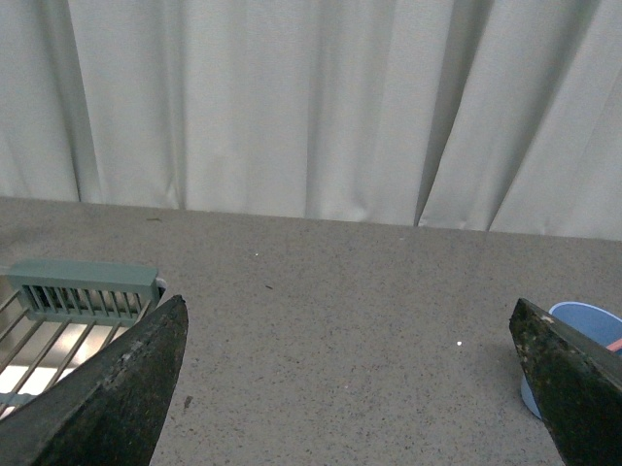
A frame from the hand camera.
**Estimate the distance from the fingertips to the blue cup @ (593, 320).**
about 39.2 centimetres

